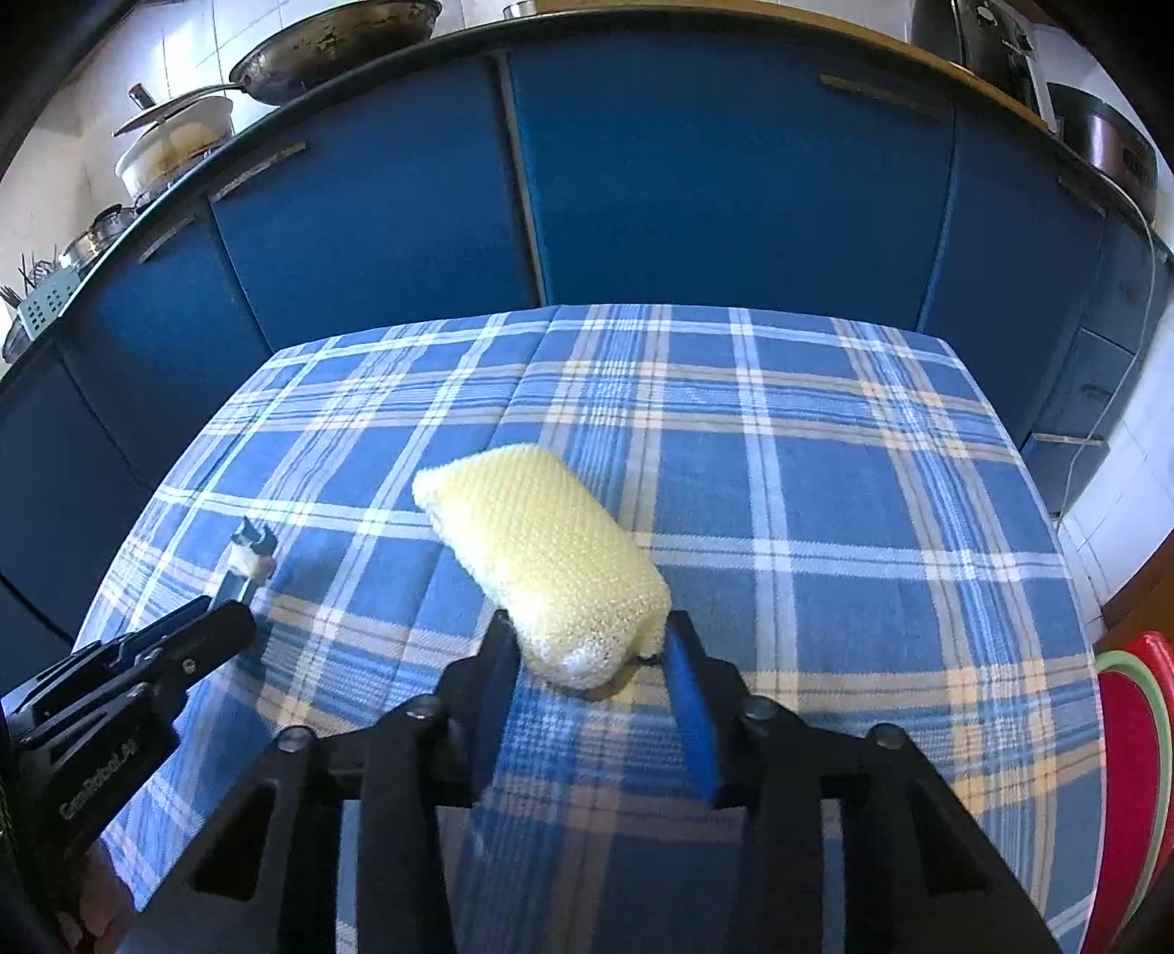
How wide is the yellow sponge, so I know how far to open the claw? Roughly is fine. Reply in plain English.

4 centimeters or so.

